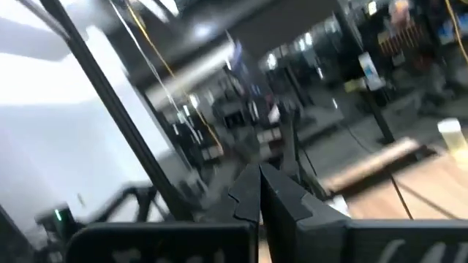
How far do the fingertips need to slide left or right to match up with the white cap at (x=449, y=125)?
33 cm right
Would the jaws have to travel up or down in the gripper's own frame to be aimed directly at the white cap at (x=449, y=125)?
Down
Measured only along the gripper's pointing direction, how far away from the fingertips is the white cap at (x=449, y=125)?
About 27 cm
